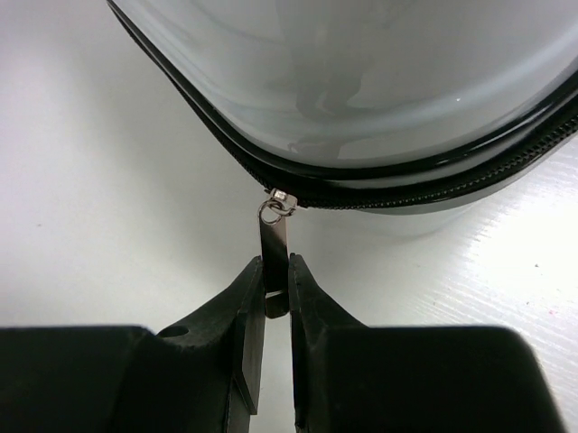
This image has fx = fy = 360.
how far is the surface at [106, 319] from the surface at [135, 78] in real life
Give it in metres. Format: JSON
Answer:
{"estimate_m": 0.203}
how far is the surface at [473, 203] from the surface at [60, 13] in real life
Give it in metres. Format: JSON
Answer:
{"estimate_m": 0.428}
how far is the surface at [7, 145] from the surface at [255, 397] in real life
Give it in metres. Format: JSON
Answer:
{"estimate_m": 0.374}
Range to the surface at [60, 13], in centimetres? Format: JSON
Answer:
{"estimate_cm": 36.4}
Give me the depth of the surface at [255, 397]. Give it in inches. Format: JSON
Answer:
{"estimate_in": 4.0}
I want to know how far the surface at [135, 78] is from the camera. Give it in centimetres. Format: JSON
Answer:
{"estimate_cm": 31.0}
